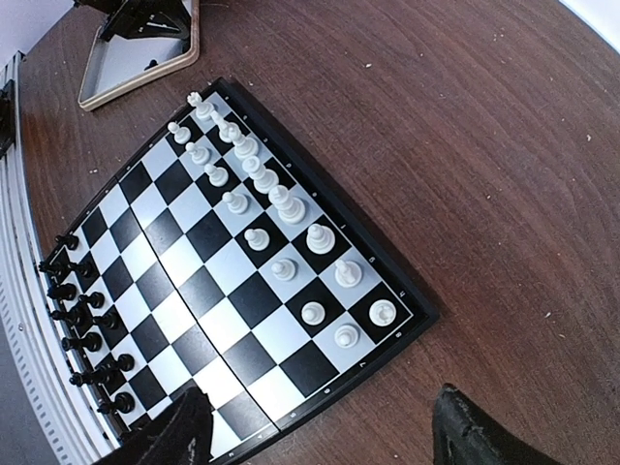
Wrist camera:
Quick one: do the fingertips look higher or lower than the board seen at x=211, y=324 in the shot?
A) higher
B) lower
B) lower

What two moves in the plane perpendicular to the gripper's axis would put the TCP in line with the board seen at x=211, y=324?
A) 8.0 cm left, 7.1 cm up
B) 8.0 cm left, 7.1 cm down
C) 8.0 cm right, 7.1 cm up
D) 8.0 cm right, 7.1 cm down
B) 8.0 cm left, 7.1 cm down

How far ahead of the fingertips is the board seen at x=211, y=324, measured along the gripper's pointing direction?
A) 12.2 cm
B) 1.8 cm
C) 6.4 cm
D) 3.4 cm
A) 12.2 cm

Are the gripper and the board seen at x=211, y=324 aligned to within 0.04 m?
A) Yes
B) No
B) No

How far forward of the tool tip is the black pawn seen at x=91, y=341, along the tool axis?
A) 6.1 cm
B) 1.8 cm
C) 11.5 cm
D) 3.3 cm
C) 11.5 cm

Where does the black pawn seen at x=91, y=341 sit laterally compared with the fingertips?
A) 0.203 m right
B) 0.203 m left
B) 0.203 m left

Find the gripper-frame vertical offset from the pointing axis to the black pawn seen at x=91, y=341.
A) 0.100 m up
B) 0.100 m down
B) 0.100 m down

